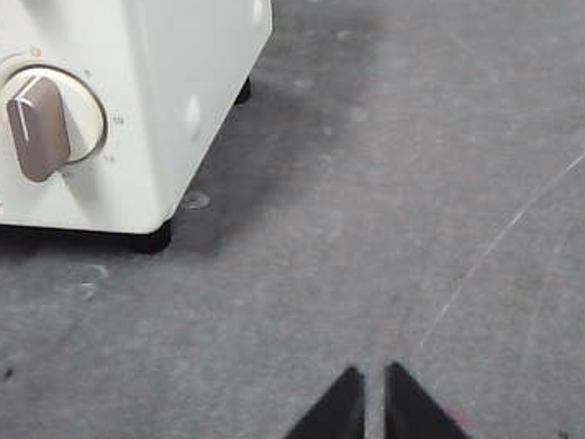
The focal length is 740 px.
Input: From where this photo was taken, how far away is point (x=492, y=400)?
Output: 251mm from the camera.
Input: From where this photo was taken, how far away is point (x=405, y=138)?
Output: 398mm from the camera.
Input: From where this photo was taken, how far away is point (x=397, y=105)?
Output: 430mm from the camera.
Input: From where this photo was taken, how far away is point (x=30, y=287)?
Output: 314mm from the camera.
Input: From where this photo was taken, how far away is point (x=267, y=77)?
Output: 466mm from the camera.
Input: From where this photo was taken, how far away is point (x=310, y=69)?
Output: 475mm from the camera.
